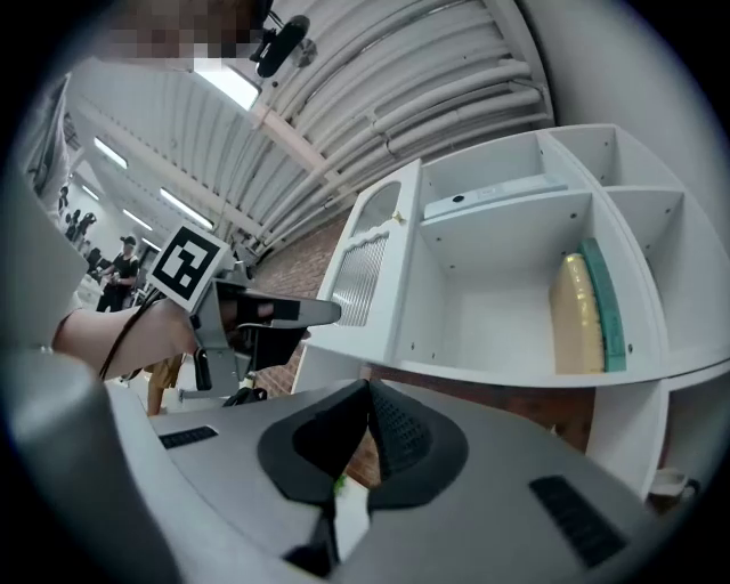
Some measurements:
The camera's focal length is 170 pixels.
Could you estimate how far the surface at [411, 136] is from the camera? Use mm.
890 millimetres
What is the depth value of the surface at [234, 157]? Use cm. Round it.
167 centimetres
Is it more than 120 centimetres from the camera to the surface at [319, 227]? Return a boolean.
true
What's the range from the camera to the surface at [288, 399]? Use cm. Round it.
7 centimetres
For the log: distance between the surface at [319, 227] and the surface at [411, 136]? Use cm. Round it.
145 centimetres
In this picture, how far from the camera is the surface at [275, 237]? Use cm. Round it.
247 centimetres
